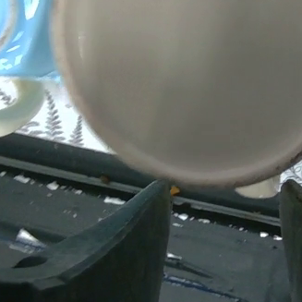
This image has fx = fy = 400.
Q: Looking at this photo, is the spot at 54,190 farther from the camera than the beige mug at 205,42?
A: yes
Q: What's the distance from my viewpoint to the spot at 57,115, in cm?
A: 28.6cm
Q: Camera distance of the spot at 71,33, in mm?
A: 101mm
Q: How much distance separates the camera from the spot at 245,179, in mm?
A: 99mm
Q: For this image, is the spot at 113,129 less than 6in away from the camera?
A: yes
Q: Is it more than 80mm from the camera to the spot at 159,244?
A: yes
